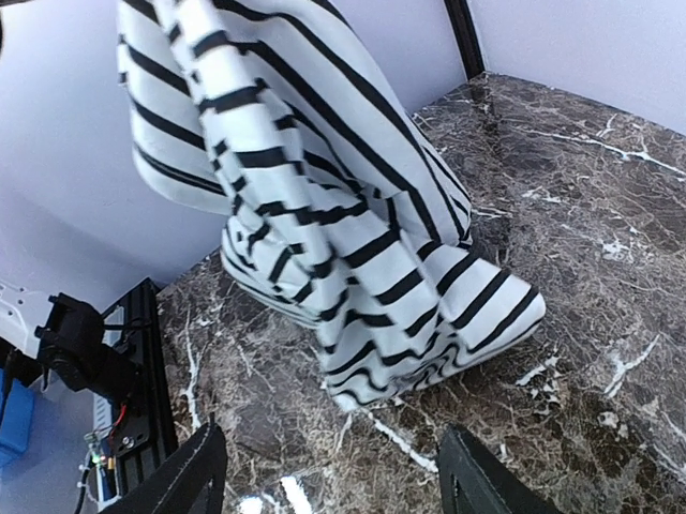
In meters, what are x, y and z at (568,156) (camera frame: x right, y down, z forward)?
(0.283, -0.121, 0.368)

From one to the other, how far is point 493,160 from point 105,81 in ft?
1.706

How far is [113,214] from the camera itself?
0.490 m

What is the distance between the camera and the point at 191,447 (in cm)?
7.6

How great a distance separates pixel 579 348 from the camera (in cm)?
23.7

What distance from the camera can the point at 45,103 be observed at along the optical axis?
0.361 meters

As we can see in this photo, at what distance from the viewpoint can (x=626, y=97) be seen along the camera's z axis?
36.5 cm

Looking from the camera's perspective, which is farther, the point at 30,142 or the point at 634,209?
the point at 30,142

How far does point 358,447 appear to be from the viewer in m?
0.264

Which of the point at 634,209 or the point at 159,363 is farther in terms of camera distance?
the point at 159,363

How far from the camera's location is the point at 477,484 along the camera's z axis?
0.065 metres

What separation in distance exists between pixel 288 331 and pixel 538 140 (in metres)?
0.388

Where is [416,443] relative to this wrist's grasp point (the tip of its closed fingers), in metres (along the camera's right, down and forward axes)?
(0.062, 0.088, 0.155)

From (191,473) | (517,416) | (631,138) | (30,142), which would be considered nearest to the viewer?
(191,473)

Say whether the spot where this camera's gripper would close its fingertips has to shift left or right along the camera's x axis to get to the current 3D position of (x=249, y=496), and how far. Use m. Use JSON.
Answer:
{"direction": "left", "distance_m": 0.073}

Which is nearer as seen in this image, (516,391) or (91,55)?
(516,391)

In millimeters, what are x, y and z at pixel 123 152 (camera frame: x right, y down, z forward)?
(-299, -150, 452)

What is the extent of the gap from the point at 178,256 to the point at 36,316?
0.289m

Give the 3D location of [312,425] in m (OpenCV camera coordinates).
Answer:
(-0.018, 0.144, 0.293)

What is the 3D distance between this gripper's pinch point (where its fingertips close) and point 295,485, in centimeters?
21.6

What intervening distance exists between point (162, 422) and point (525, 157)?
1.729 ft

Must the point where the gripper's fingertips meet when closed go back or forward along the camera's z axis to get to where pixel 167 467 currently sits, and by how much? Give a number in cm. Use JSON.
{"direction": "back", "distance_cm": 2.7}

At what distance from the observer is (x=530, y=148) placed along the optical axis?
1.329 feet

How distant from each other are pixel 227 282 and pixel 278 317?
0.118m

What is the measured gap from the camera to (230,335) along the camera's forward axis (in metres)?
0.406

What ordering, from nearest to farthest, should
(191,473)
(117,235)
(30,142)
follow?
(191,473)
(30,142)
(117,235)

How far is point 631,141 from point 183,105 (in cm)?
48.4
